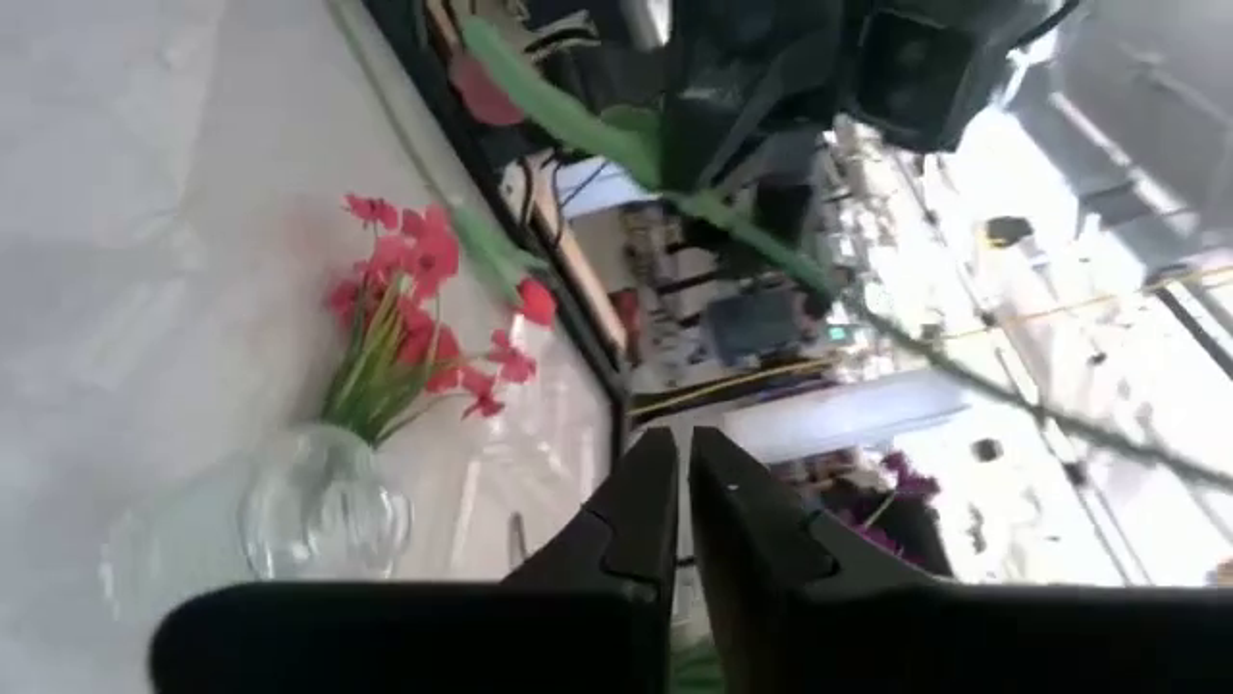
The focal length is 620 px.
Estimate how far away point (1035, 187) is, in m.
3.847
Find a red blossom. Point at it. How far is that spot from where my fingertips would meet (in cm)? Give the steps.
Where the fingertips would meet: pixel (684, 456), depth ≈ 10.9 cm
Red blossom: pixel (515, 363), depth ≈ 40.0 cm
Forward = object depth - fingertip depth = 40.0 - 10.9 = 29.1 cm
Right of the fingertips ≈ -8.0 cm
Down from the fingertips ≈ -1.0 cm
Distance = sqrt(forward^2 + right^2 + down^2) = sqrt(29.1^2 + (-8.0)^2 + (-1.0)^2) = 30.2 cm
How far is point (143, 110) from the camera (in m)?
0.270
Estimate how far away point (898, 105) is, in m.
0.232
